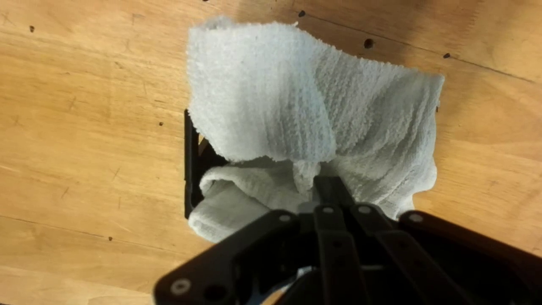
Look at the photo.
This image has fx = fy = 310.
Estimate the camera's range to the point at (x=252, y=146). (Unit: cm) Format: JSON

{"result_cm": 17.2}

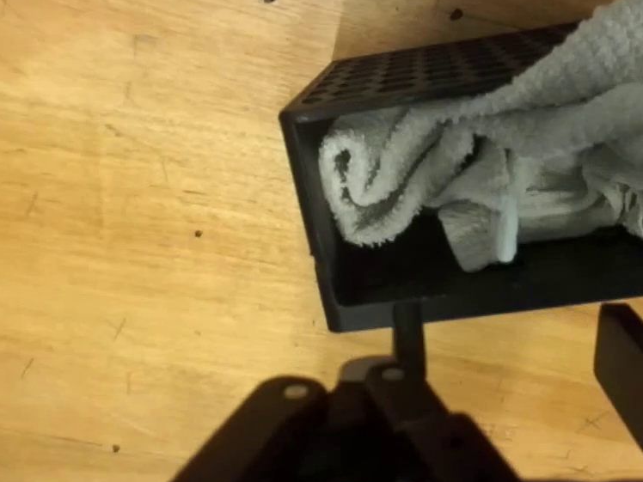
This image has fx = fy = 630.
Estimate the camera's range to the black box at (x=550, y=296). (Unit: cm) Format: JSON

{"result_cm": 20.5}

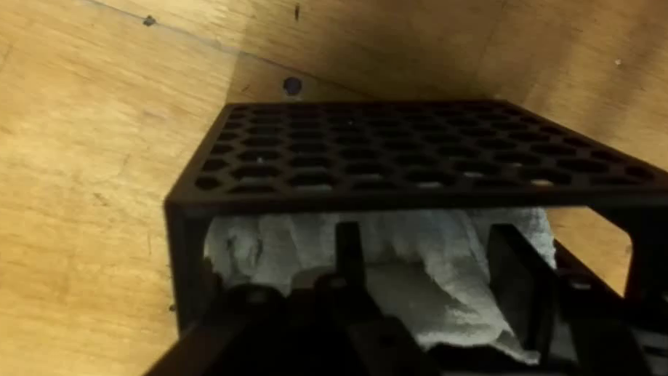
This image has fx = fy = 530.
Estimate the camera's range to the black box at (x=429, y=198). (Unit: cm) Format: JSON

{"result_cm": 13.1}

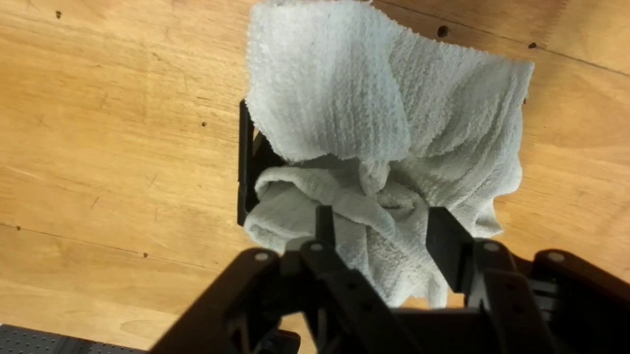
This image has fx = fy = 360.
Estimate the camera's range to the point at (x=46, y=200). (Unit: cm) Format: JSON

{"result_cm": 37.3}

